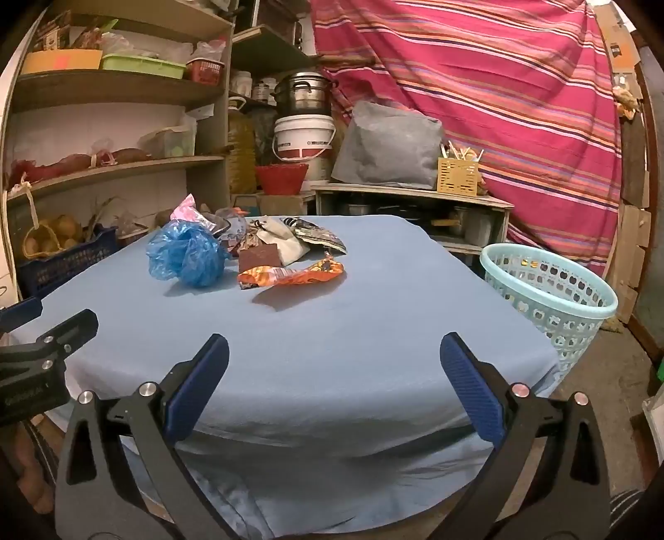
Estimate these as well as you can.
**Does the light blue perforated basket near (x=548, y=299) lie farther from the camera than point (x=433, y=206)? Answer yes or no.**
No

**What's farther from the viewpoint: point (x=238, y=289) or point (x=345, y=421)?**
Point (x=238, y=289) is farther.

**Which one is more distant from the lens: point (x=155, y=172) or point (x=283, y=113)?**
My answer is point (x=283, y=113).

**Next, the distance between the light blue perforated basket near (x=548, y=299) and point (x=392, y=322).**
roughly 18.3 cm

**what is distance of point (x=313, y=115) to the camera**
That's 104.7 cm.

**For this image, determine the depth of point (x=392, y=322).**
Its depth is about 22.8 cm.

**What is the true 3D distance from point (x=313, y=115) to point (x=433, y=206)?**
Estimated: 68.4 cm.

